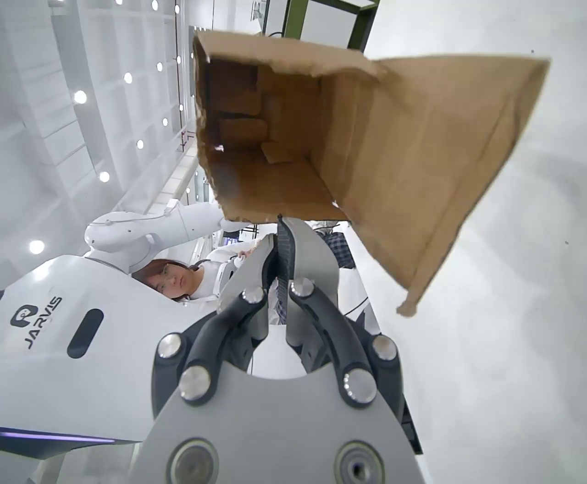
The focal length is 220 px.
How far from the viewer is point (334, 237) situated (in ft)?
2.681

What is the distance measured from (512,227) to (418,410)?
25.3 cm

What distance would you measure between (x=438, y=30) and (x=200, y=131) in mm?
363

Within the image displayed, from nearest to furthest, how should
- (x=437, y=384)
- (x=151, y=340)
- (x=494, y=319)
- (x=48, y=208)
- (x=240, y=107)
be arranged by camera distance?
(x=240, y=107)
(x=494, y=319)
(x=437, y=384)
(x=151, y=340)
(x=48, y=208)

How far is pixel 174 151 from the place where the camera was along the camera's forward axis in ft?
19.161

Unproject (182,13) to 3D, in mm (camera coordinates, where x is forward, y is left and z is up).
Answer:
(4874, 2540, 5192)

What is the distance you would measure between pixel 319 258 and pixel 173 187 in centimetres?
634.2

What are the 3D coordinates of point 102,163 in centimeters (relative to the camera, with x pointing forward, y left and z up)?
(388.5, 342.3, 121.8)

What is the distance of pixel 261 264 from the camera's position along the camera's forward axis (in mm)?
103

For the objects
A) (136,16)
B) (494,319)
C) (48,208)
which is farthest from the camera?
(136,16)

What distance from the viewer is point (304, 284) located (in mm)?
85

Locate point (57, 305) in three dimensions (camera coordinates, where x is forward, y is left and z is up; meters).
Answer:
(0.275, 0.315, -0.103)

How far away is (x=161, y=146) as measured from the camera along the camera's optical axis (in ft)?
17.704

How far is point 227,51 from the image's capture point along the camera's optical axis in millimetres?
82

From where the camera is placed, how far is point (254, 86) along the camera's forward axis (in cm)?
16.0

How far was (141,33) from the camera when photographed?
4.045m

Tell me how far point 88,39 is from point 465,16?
510.6cm

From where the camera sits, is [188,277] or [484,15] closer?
[484,15]

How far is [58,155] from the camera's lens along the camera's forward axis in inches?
120.96

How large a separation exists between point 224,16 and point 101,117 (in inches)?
151.00

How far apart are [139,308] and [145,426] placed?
175mm

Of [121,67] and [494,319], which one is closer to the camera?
[494,319]

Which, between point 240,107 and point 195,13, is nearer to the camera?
point 240,107
